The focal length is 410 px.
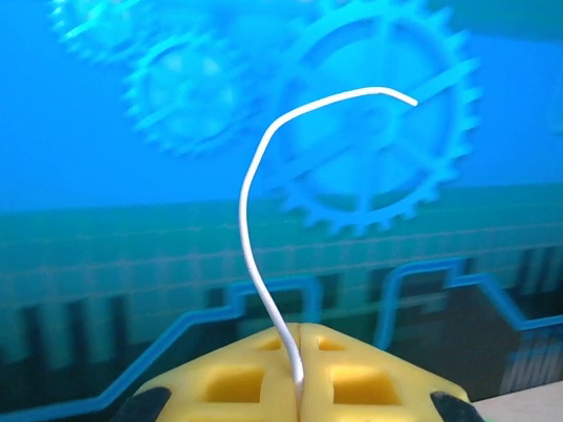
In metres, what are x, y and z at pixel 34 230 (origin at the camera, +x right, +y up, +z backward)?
(-0.246, -0.020, -0.411)

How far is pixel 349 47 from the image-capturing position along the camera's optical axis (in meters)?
0.427

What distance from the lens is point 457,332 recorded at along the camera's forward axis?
0.638 m

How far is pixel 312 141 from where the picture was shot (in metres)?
0.458

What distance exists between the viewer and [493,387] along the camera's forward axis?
71.5cm

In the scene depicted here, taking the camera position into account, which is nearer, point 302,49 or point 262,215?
point 302,49

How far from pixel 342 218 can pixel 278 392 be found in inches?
17.61

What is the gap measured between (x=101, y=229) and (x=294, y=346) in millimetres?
399

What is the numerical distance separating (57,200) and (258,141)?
209 mm

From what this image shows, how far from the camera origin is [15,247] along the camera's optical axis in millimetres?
412

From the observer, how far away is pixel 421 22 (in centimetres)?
43.6

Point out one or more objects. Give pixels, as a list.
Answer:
- white cable [244, 191]

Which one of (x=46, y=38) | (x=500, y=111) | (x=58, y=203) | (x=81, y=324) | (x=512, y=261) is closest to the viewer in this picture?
(x=46, y=38)

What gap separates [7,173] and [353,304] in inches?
16.84

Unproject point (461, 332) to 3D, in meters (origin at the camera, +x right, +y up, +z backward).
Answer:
(0.286, -0.192, -0.641)

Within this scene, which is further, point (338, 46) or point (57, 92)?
point (338, 46)

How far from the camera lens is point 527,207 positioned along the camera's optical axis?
58.1cm

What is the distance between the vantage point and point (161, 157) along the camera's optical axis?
419 millimetres
